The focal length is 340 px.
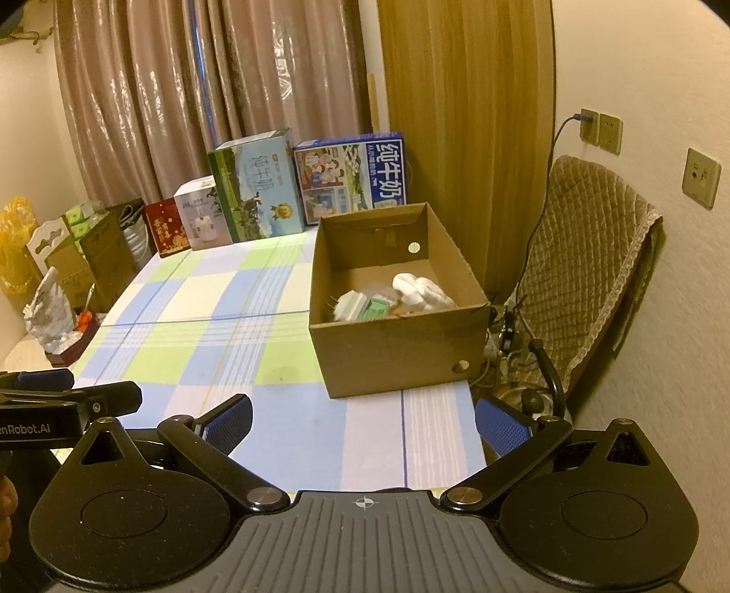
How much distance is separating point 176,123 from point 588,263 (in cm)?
190.3

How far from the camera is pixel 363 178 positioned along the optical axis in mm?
811

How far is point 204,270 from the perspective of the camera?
2.609 ft

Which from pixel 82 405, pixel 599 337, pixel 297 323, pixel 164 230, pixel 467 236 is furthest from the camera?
pixel 467 236

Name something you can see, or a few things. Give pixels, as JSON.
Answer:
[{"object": "small green packet", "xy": [377, 307]}]

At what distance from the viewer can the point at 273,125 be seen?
1489mm

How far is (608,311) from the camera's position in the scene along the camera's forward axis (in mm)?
601

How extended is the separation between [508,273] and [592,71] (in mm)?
737

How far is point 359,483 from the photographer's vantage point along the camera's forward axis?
1.172 feet

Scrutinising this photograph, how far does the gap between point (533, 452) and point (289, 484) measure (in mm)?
361

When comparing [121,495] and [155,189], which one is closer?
[121,495]

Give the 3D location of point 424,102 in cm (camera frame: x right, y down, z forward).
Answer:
(15.9, -55.9, 76.4)

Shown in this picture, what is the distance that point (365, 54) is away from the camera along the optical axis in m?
1.268

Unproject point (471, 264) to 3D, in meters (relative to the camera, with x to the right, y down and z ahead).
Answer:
(0.357, -0.168, 1.087)

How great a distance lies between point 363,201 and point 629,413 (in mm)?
870

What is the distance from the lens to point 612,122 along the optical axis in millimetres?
536

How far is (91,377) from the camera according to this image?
1.747ft

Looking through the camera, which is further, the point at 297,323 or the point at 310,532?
the point at 297,323
